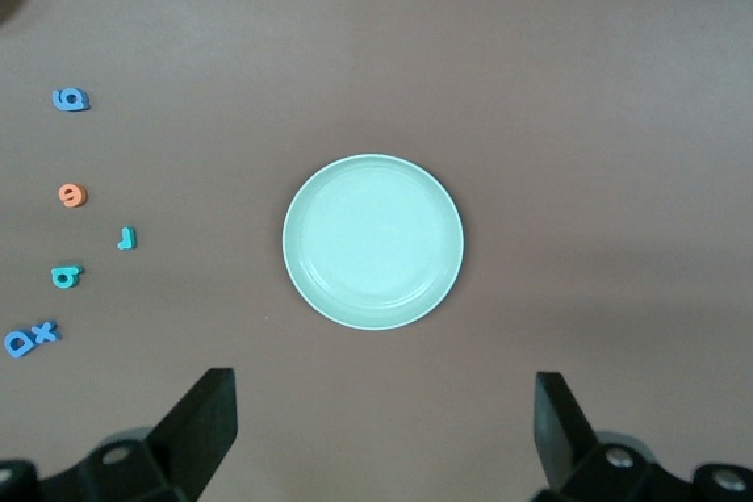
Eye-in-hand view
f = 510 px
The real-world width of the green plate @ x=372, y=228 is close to 0.199 metres.
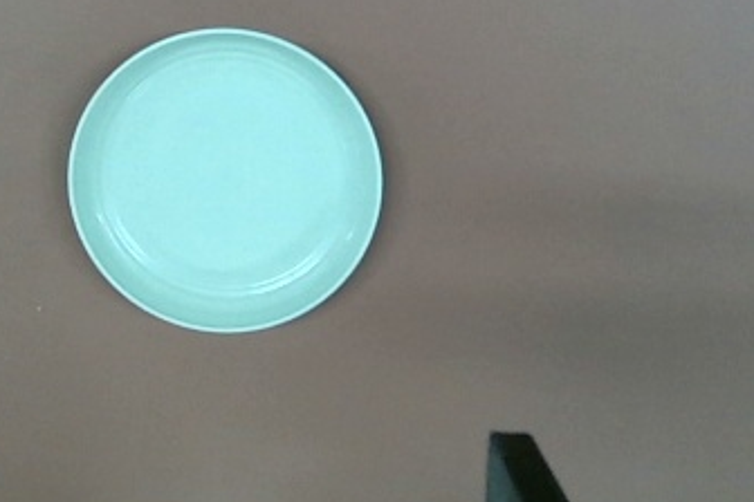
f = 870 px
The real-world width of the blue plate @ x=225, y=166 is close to 0.198 metres.
